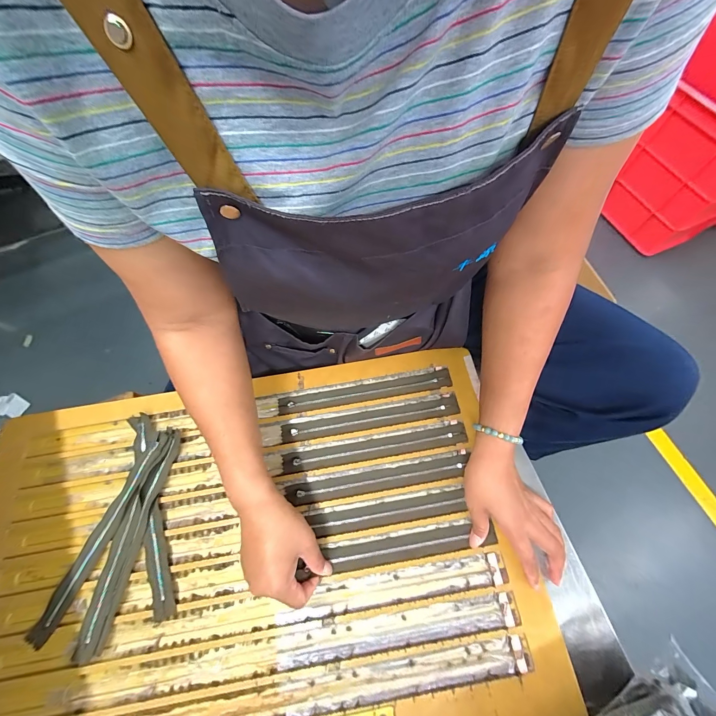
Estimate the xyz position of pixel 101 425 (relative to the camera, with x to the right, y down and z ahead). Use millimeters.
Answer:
(-376, 98, 446)

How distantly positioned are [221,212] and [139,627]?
0.479 m

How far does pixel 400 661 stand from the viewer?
0.344m

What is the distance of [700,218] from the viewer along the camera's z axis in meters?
1.083

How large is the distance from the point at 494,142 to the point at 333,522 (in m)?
0.420

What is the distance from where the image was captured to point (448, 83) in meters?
0.162

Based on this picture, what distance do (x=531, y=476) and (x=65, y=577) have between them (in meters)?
0.613

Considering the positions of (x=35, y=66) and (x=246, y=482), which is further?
(x=246, y=482)

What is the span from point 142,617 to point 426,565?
0.349 m

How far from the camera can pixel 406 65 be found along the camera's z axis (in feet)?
0.498

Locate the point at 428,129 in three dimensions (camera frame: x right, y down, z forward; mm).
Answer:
(41, -133, 178)

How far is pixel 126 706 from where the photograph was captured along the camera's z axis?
0.337 meters

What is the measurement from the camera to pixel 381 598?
366 mm

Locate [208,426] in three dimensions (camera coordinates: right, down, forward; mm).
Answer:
(-159, 73, 324)

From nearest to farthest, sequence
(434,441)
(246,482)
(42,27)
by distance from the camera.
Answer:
(42,27) → (246,482) → (434,441)

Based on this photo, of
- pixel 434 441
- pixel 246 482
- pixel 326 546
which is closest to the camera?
pixel 246 482

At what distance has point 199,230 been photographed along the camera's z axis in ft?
0.697

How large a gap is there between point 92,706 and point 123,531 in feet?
0.566

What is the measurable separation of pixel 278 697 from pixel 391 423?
1.077ft

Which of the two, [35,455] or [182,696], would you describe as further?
[35,455]

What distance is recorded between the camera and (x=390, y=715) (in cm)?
32.5

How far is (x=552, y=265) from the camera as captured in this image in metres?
0.295

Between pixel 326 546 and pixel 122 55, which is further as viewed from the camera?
pixel 326 546
